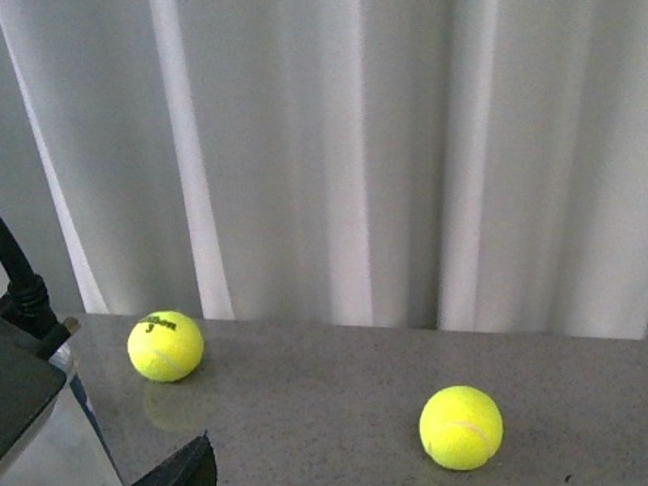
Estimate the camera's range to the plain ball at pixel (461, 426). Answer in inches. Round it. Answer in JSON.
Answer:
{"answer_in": 18}
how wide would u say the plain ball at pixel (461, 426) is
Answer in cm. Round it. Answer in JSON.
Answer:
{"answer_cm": 7}
